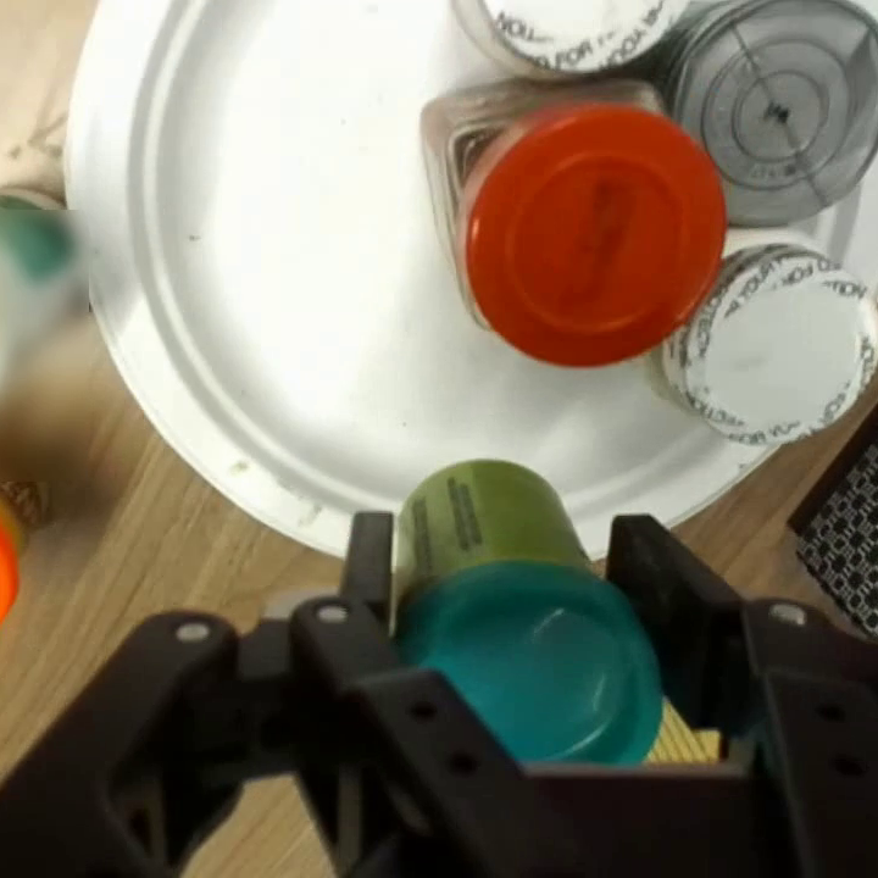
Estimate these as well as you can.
[request] From this photo, how wide is the red-capped jar at 595,233? [centimeters] Round it.
[reply] 4 cm.
[request] Which is at a greater distance from the camera, the plate at 290,244 or the green tub at 534,659?
[reply] The plate.
[request] What's the depth of the red-capped jar at 595,233 in this frame? [centimeters] Round it.
[reply] 15 cm.
